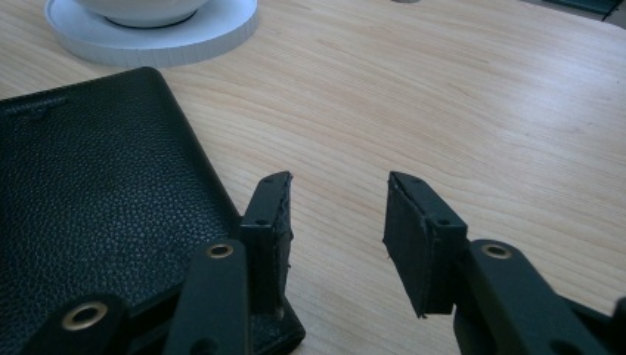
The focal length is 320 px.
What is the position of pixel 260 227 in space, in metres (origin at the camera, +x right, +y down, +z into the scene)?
(-0.012, 0.011, 0.072)

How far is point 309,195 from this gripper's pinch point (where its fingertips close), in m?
0.061

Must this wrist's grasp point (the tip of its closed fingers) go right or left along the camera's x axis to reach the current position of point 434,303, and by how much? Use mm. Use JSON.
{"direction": "right", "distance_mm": 20}

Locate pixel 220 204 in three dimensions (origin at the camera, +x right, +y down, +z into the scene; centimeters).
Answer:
(-4.1, 1.2, 14.4)

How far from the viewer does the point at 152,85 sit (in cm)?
19.4

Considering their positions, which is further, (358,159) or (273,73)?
(273,73)

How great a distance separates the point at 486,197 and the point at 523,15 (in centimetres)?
29.7

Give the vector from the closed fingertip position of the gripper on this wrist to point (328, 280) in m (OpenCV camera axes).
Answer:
(-0.002, 0.039, 0.030)

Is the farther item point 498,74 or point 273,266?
point 498,74

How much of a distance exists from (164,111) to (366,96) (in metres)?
0.136

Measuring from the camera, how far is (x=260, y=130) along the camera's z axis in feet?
0.659

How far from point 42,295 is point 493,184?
22.0cm

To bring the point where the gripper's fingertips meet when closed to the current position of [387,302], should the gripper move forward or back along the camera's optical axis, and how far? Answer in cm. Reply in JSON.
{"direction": "forward", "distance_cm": 2.6}

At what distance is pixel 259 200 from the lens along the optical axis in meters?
0.084

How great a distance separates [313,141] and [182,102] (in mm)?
92

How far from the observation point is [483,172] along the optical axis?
0.637 ft

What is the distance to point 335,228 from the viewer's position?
0.160 metres

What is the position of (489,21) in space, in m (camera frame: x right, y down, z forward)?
(0.189, -0.166, 0.340)

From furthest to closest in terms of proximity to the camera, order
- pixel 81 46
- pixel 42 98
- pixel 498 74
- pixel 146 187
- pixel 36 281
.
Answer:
pixel 498 74, pixel 81 46, pixel 42 98, pixel 146 187, pixel 36 281

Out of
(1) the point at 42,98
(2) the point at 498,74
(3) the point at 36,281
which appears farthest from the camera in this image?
(2) the point at 498,74

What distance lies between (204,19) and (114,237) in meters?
0.203

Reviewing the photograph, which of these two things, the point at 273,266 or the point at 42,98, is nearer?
the point at 273,266

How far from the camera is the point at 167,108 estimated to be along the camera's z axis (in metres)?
0.182

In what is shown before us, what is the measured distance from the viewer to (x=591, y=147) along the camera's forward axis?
218mm

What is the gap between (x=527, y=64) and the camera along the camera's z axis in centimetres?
28.7

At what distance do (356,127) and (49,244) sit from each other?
0.168 m

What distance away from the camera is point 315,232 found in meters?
0.158
